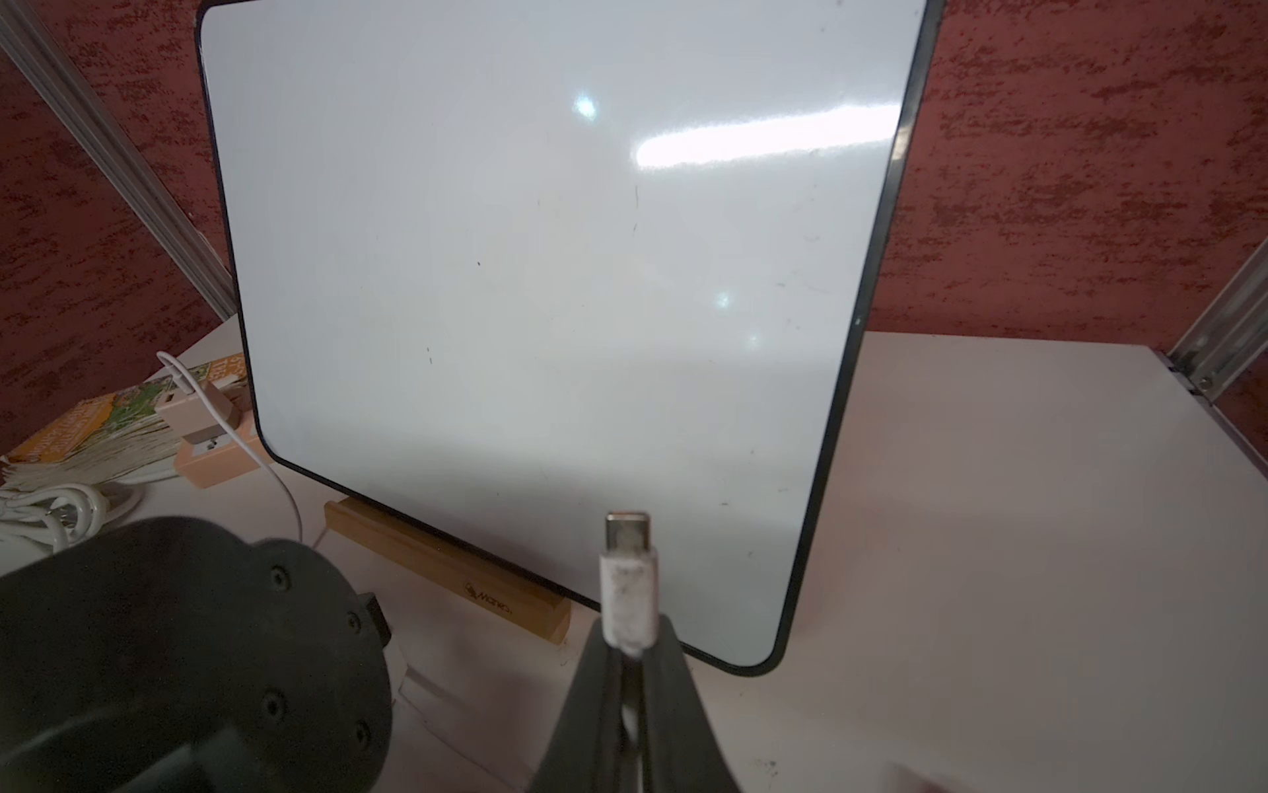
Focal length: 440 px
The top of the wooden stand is 6.3 centimetres above the table.
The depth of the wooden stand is 24.9 centimetres.
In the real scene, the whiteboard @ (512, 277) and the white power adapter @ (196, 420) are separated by 39.5 centimetres, point to point.
